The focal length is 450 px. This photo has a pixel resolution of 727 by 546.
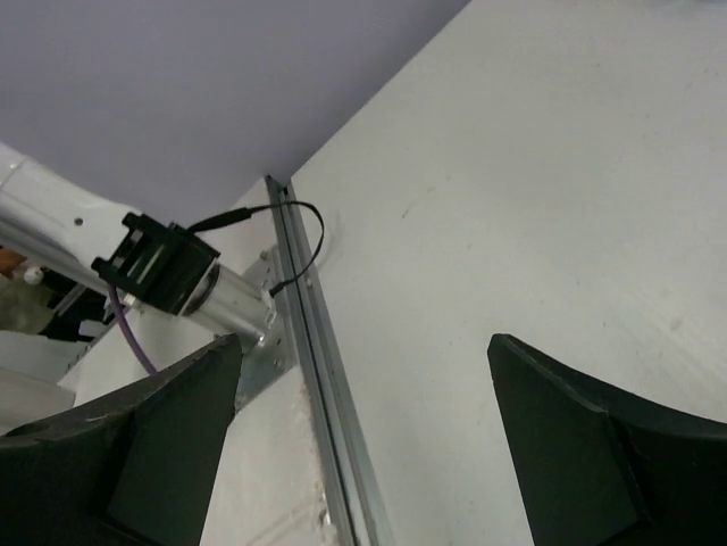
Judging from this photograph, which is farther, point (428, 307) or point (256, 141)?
point (256, 141)

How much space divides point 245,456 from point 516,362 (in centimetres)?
33.8

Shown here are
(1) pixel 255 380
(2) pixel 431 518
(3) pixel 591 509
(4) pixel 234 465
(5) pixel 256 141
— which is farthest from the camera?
(5) pixel 256 141

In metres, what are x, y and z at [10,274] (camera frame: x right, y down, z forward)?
(-1.062, -0.004, 1.309)

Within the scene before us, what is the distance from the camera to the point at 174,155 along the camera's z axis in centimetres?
65.2

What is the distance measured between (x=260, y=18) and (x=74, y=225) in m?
0.368

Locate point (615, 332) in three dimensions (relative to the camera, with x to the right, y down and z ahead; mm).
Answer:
(141, 32, 254)

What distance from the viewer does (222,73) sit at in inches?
23.62

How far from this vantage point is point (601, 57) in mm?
373

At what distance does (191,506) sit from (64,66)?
2.100ft

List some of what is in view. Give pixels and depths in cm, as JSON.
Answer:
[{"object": "metal rail", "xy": [325, 363], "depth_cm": 40.1}]

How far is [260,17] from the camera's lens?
1.874 feet

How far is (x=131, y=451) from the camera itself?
0.268 ft

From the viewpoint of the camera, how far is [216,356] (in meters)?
0.128

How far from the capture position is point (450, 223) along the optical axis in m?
0.390

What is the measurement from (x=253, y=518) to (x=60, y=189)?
12.35 inches

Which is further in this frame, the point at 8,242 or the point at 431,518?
the point at 8,242

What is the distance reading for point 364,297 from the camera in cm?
41.4
